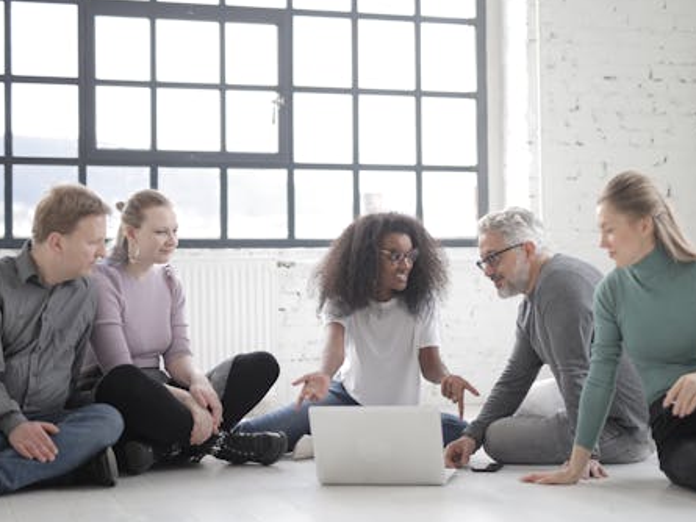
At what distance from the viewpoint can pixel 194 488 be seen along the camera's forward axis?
3692mm

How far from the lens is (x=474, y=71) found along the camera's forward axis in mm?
7154

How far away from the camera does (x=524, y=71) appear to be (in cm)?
686

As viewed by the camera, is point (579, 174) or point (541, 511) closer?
point (541, 511)

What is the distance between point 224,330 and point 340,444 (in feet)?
9.53

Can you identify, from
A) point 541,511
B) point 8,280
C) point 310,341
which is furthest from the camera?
point 310,341

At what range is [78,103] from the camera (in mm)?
6459

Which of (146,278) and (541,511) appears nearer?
(541,511)

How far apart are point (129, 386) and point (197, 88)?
3014 millimetres

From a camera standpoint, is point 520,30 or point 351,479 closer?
point 351,479

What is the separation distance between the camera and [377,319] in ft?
14.1

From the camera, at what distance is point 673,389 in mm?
3148

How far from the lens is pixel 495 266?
155 inches

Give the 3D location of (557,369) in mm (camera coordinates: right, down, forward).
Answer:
(658, 342, 3850)

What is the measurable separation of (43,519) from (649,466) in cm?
195

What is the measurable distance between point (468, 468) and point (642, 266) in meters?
0.97

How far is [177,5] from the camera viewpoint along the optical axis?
21.6 ft

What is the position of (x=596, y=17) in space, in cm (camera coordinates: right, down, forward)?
(141, -138, 693)

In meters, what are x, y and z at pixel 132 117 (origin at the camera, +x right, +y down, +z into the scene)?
(-1.14, -0.76, 6.53)

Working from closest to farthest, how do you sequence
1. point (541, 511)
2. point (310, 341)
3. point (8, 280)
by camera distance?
point (541, 511) < point (8, 280) < point (310, 341)

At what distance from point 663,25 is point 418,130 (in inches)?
61.1

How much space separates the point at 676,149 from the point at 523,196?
98 centimetres

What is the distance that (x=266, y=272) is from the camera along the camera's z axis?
6.48m
